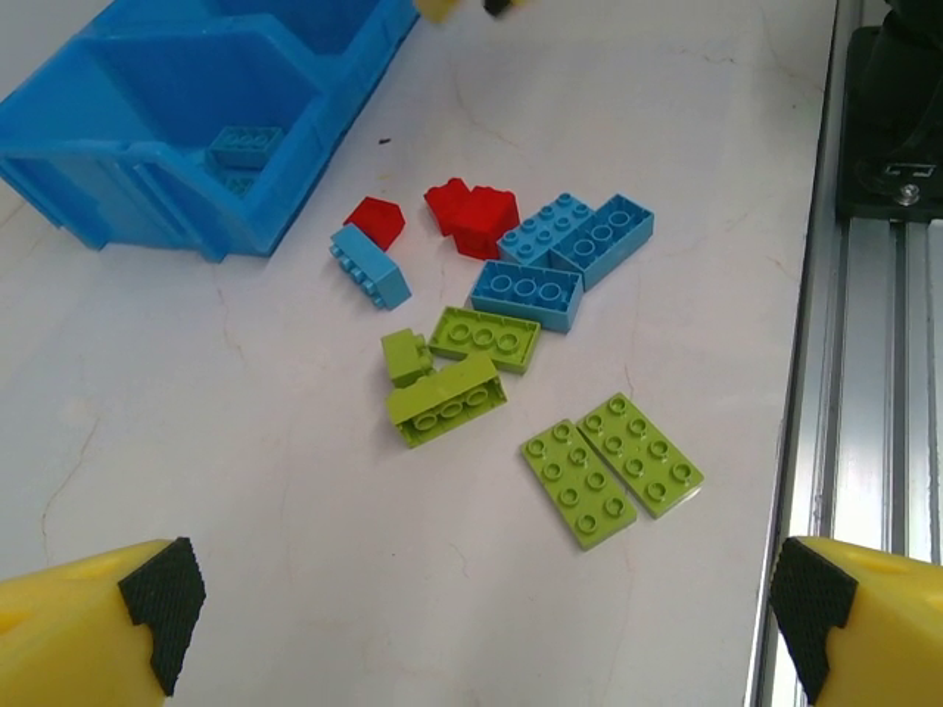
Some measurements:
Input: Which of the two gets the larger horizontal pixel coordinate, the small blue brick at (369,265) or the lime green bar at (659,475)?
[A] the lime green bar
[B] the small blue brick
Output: [A]
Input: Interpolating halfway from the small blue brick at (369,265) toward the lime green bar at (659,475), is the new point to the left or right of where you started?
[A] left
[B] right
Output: [B]
